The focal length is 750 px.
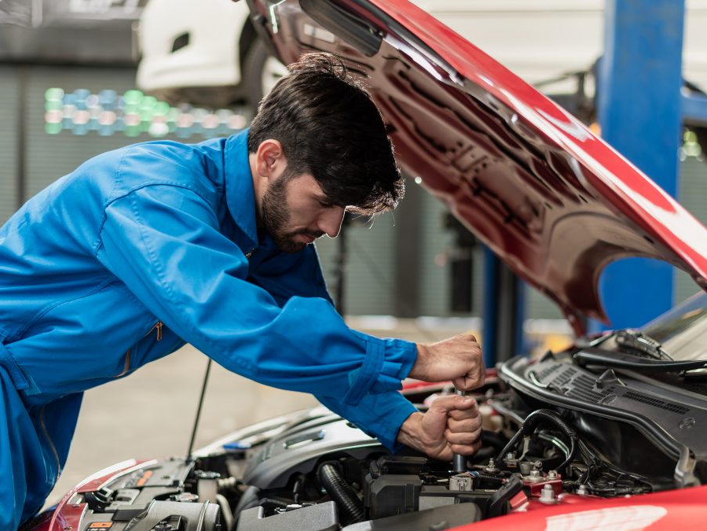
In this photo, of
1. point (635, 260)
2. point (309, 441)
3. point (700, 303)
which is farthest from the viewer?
point (635, 260)

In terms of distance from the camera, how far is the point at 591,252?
192 centimetres

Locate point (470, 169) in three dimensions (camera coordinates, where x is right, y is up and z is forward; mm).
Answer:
(302, 246, 1932)

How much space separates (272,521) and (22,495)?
0.47m

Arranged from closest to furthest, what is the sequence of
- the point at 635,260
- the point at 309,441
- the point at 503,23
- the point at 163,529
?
the point at 163,529
the point at 309,441
the point at 635,260
the point at 503,23

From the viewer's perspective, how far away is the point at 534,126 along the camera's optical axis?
3.68ft

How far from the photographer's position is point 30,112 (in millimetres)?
8029

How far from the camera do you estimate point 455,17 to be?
3466 millimetres

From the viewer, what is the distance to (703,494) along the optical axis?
1.04 m

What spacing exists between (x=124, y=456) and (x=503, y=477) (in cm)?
295

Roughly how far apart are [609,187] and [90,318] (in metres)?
0.86

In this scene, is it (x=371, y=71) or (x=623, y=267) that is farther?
(x=623, y=267)

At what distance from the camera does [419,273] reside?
8.11 metres

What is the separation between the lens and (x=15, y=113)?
26.3 ft

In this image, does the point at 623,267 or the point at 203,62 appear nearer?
the point at 623,267

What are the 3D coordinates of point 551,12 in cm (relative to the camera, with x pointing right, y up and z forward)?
(91, 117, 349)

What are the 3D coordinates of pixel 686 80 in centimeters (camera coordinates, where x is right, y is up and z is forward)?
(157, 87, 356)

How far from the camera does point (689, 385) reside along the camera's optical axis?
140 centimetres

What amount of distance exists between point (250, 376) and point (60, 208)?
0.49 m

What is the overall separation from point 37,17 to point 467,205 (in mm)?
6916

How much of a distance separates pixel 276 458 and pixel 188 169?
65cm

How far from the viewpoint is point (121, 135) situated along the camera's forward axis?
8060 millimetres
